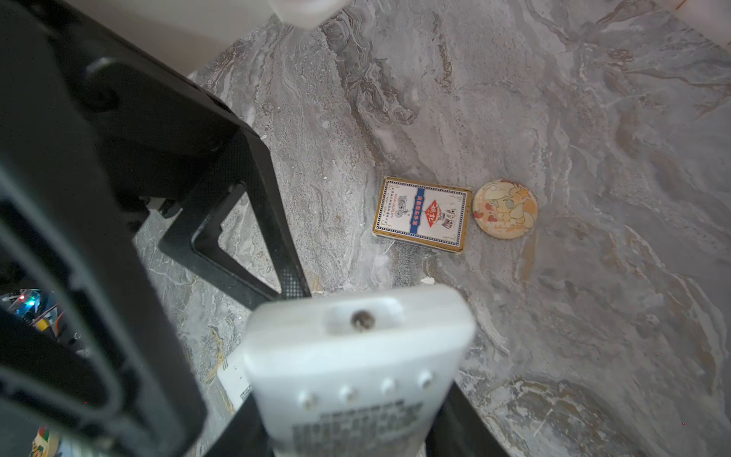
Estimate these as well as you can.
closer one (point (348, 177), the card pack at (423, 213)) ... The card pack at (423, 213)
depth of the round badge at (505, 208) ... 251 mm
estimated depth of point (584, 283) ... 229 mm
